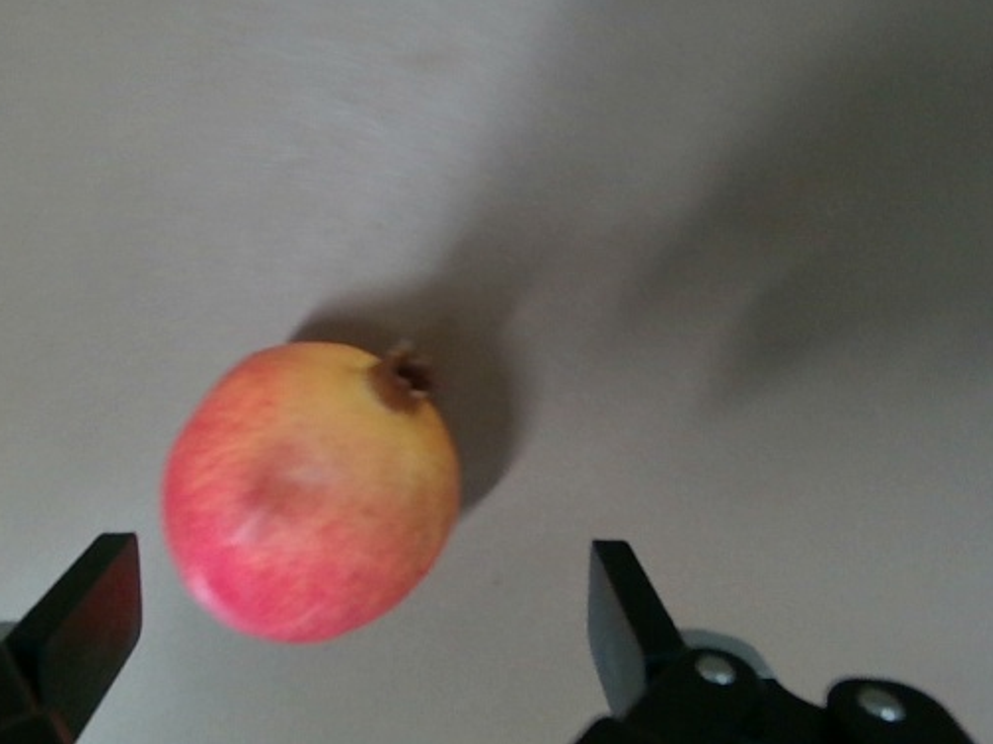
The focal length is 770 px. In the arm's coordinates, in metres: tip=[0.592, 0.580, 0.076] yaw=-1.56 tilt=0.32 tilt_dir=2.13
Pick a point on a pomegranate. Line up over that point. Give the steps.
Pomegranate: pixel (312, 490)
Spot straight below the gripper: (390, 517)
Offset right in the picture ≈ -0.017 m
Offset up in the picture ≈ 0.007 m
Picture right, in the arm's axes = (cos(yaw), sin(yaw)) = (cos(-1.56), sin(-1.56)) = (0.011, -1.000)
Picture up, in the arm's axes = (-sin(yaw), cos(yaw)) = (1.000, 0.011)
Move = offset right × picture right + offset up × picture up = -0.017 × (0.011, -1.000) + 0.007 × (1.000, 0.011) = (0.007, 0.017) m
New position = tip + move = (0.592, 0.580) + (0.007, 0.017) = (0.599, 0.597) m
Distance to move = √(0.007² + 0.017²) = 0.018 m
Lined up before moving (within 0.02 m)? 0.018 < 0.02, so yes
